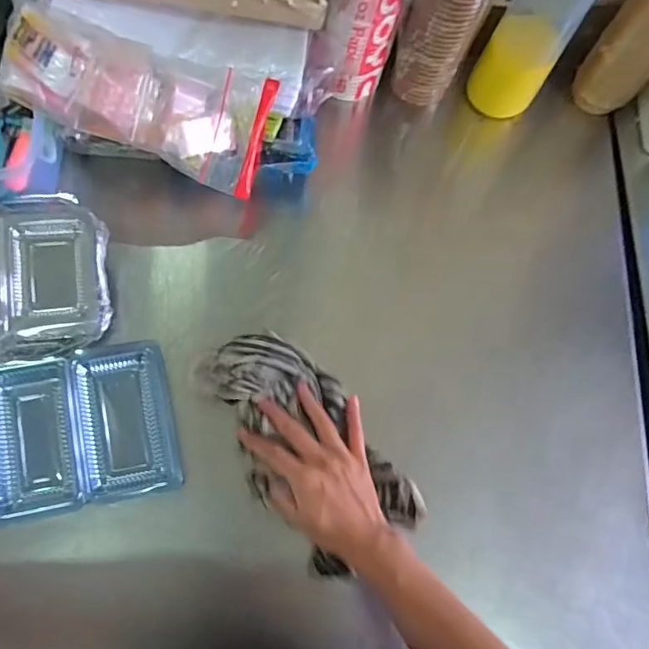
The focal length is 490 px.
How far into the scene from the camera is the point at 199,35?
0.546m

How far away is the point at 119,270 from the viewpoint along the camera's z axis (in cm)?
55.7

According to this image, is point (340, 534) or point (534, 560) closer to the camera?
point (340, 534)

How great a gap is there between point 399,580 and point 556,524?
20.5 centimetres

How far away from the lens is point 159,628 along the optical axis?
2.253 feet

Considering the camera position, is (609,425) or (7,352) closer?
(7,352)

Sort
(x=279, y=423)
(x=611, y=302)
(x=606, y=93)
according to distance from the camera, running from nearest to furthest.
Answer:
(x=279, y=423) → (x=611, y=302) → (x=606, y=93)

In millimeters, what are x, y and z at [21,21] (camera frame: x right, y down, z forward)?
(-283, -275, 460)

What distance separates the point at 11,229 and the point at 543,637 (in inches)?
25.89

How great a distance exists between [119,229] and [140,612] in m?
0.569

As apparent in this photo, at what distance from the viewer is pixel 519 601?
497 millimetres

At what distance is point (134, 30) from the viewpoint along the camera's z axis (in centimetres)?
51.5

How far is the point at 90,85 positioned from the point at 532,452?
570 millimetres

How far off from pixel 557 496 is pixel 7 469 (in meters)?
0.550

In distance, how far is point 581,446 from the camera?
1.749ft

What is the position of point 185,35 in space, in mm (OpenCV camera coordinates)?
(-150, -293, 542)

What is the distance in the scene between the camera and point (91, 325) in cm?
46.8

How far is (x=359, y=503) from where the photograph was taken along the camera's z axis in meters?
0.431

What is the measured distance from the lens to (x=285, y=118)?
57.0cm

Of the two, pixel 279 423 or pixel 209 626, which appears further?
pixel 209 626

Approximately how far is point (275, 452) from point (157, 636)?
48.3 centimetres

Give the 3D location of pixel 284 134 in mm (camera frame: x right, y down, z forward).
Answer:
(-50, -201, 575)

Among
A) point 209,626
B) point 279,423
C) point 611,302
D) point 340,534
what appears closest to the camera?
point 340,534
